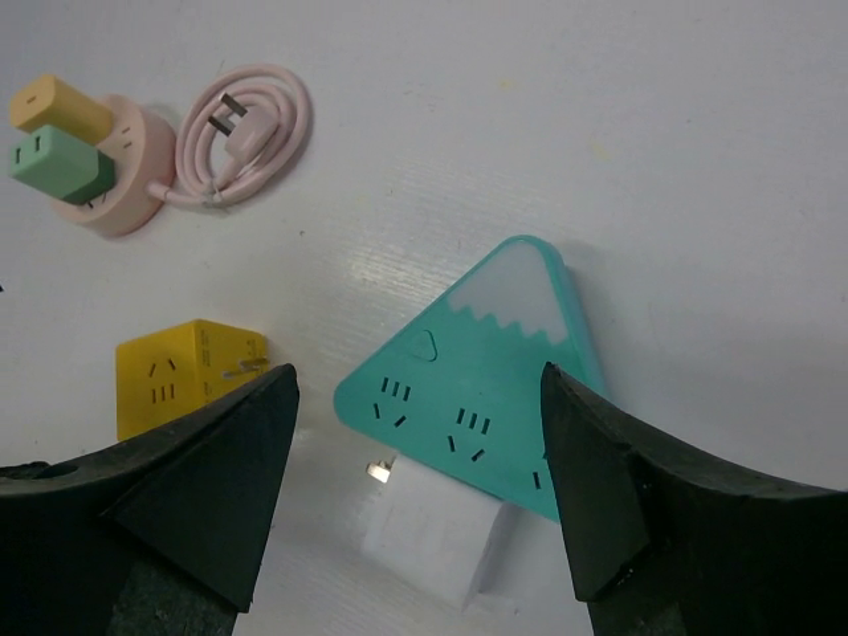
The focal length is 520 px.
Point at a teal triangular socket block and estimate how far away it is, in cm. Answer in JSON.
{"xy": [445, 394], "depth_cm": 24.2}
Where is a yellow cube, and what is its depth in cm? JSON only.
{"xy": [175, 370], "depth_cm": 27.2}
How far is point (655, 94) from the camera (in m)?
0.270
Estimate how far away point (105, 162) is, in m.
0.355
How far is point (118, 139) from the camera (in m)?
0.367
